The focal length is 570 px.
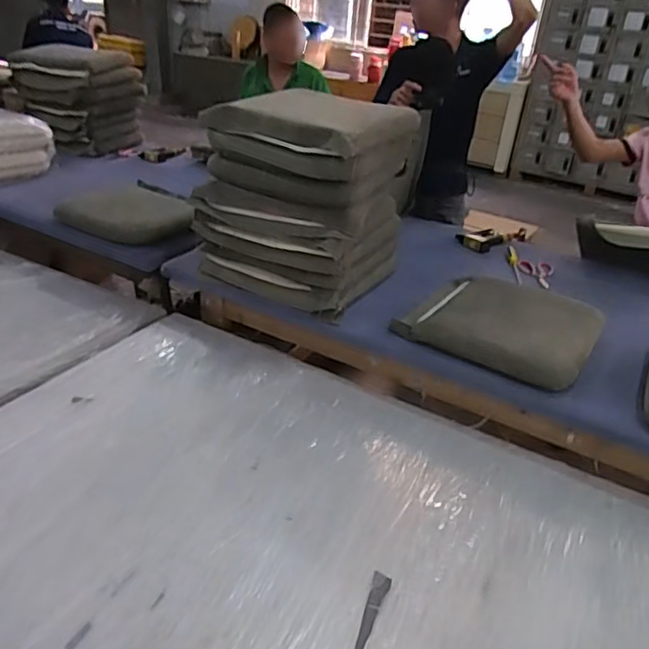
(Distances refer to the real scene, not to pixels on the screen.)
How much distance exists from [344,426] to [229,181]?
697 mm

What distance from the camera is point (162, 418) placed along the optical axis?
1329 mm

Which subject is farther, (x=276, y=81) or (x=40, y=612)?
(x=276, y=81)

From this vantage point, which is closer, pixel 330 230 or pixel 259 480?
pixel 259 480

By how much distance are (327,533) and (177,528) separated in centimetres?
28.0

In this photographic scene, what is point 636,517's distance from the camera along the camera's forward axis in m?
1.175

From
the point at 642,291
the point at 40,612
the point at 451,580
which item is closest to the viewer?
the point at 40,612

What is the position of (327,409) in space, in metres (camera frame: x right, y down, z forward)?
(0.006, 0.212, 1.433)

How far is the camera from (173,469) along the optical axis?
1.188 m

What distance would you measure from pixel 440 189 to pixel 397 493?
4.551 ft

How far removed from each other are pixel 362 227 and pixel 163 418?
675 millimetres

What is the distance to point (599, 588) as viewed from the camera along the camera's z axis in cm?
102.9

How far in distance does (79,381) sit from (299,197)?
2.336ft

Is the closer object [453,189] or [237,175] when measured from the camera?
[237,175]

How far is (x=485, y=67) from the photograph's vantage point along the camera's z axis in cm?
196.5

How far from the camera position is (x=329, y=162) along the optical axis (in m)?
1.322

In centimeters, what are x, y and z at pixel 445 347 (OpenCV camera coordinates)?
(30.0, 5.7, 141.8)

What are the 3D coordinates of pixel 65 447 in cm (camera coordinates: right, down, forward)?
(-55.5, 26.3, 123.0)

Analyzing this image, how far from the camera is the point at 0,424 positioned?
1.284 metres

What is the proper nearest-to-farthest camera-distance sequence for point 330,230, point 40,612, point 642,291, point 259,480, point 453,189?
point 40,612 → point 259,480 → point 330,230 → point 642,291 → point 453,189

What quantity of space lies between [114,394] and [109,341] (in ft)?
0.762

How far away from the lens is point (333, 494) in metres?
1.184

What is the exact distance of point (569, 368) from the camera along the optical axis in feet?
4.257
